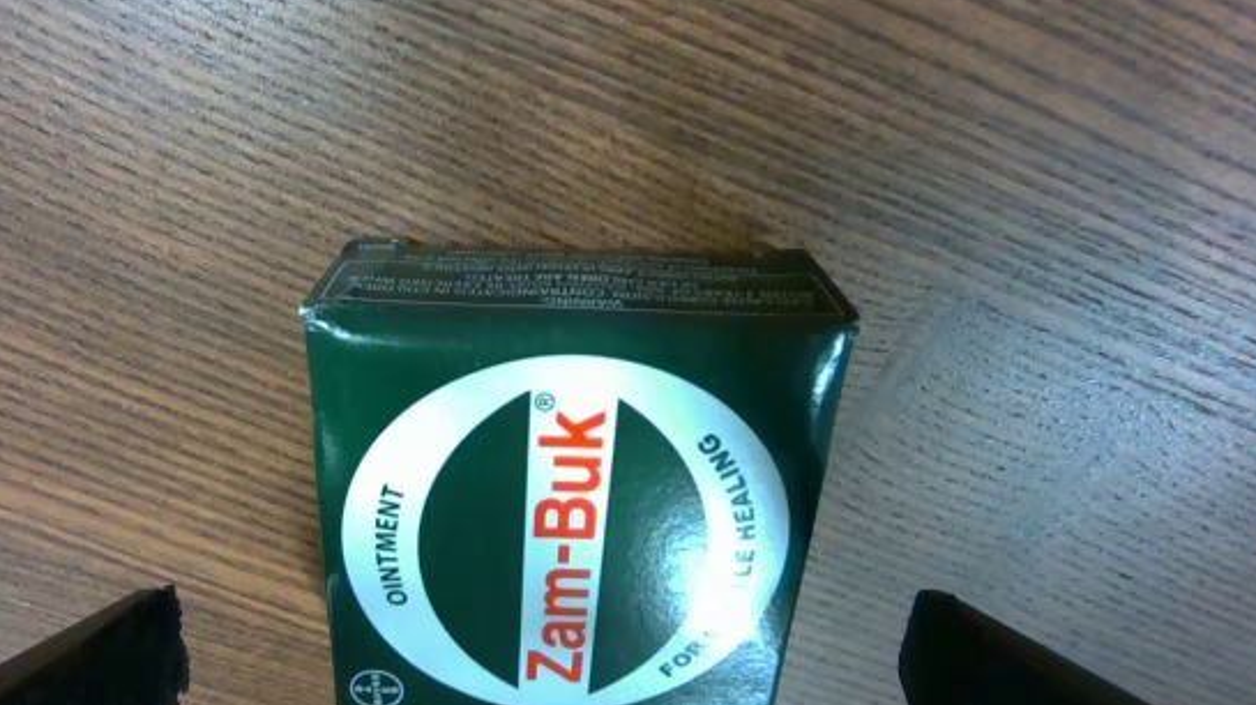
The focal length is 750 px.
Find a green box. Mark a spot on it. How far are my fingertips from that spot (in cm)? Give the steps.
Where the fingertips would meet: pixel (538, 628), depth ~ 9.5 cm
Green box: pixel (574, 399), depth ~ 8.7 cm
Forward = object depth - fingertip depth = 8.7 - 9.5 = -0.8 cm
Right of the fingertips ~ 0.4 cm
Down from the fingertips ~ -3.0 cm
Distance = sqrt(forward**2 + right**2 + down**2) = sqrt((-0.8)**2 + 0.4**2 + (-3.0)**2) = 3.1 cm
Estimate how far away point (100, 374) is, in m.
0.12
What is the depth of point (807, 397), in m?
0.09
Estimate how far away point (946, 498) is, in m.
0.12
